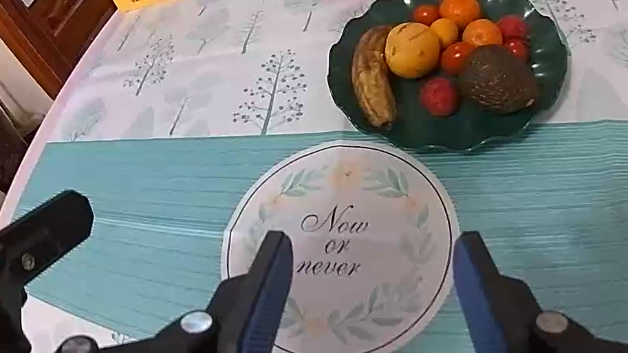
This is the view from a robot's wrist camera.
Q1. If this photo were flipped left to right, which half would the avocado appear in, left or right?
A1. left

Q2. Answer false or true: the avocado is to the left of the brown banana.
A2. false

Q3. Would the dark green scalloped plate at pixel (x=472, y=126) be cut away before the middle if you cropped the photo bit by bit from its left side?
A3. no

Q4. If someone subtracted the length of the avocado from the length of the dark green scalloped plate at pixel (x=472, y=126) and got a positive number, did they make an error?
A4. no

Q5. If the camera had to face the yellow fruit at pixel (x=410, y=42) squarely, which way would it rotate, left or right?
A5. right

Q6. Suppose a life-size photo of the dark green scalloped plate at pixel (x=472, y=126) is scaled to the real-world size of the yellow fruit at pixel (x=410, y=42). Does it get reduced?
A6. yes

